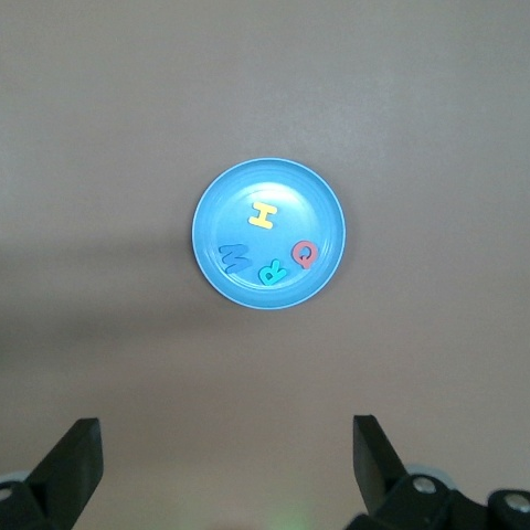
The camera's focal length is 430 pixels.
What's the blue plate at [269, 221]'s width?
Just about 19.7 cm.
